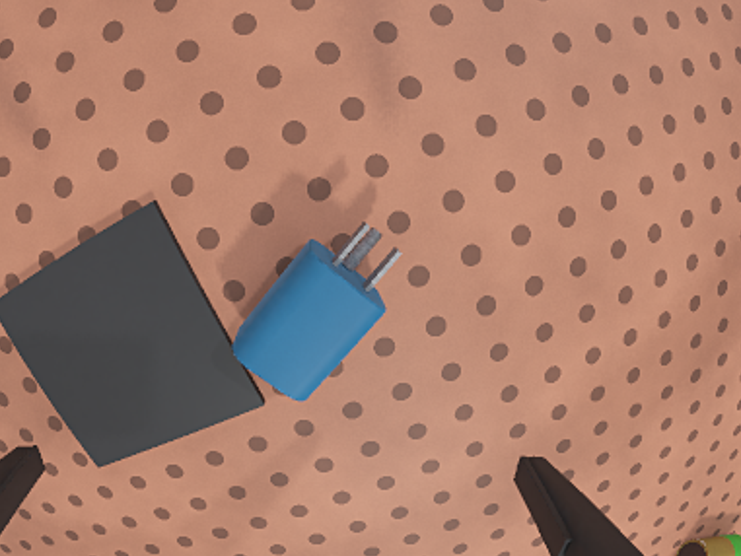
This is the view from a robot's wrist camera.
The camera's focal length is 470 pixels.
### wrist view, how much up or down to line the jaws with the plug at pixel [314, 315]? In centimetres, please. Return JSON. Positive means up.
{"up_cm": 1.5}

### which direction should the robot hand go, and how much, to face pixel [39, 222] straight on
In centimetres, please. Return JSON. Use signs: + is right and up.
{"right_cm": -9.6, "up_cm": 4.2}

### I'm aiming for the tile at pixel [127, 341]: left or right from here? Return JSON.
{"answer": "left"}

